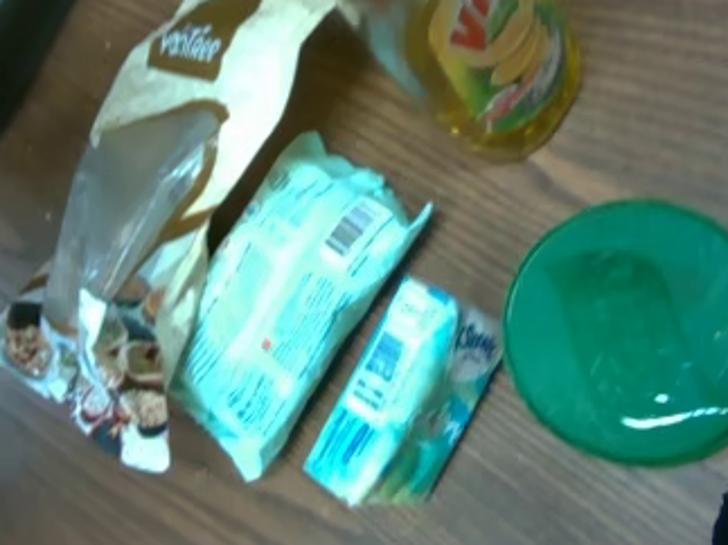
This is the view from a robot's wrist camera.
(1) How far is pixel <64, 19> from me, looking through this camera?
Solution: Its depth is about 44.2 centimeters.
(2) Give the depth of pixel <393, 93> relative to the camera.
Solution: 32.5 centimeters or so.
(3) how far between pixel <546, 136> and pixel <188, 61>
Solution: It's about 15.9 centimeters.
(4) From this vantage point, how far off is pixel <375, 417>?
Solution: It's roughly 23.7 centimeters from the lens.
(5) Taking depth into account, what's the distance between pixel <64, 19> and pixel <393, 93>?
Solution: I'd say 24.1 centimeters.
(6) Who's closer to the camera, pixel <580, 413> or pixel <240, 34>?
Solution: Pixel <580, 413>, I think.
(7) What is the distance between pixel <375, 417> and pixel <240, 34>, measured point to point?
Solution: About 16.7 centimeters apart.
(8) Depth estimate for pixel <188, 61>, please.
Solution: I'd say 32.2 centimeters.
